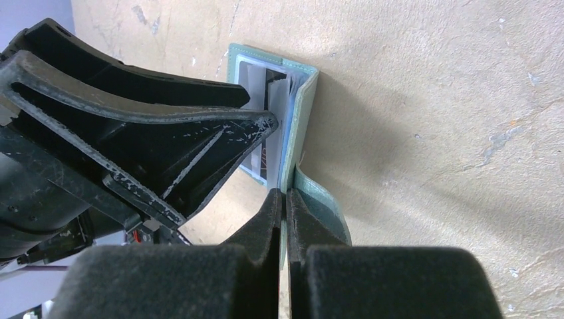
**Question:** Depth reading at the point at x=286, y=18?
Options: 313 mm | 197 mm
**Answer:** 197 mm

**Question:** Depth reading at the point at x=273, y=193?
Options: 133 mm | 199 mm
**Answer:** 133 mm

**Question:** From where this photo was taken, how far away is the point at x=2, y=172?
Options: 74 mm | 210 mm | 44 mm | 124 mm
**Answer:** 124 mm

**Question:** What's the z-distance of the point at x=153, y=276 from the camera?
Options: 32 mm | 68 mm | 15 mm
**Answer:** 32 mm

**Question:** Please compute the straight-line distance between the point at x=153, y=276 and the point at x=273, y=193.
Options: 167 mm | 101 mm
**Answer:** 101 mm

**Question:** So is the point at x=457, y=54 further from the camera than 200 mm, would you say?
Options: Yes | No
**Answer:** No

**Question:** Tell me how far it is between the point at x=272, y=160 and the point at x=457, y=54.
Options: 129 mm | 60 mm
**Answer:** 129 mm

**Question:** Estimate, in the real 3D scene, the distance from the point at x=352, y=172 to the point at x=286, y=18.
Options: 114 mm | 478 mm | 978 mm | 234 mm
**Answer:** 114 mm

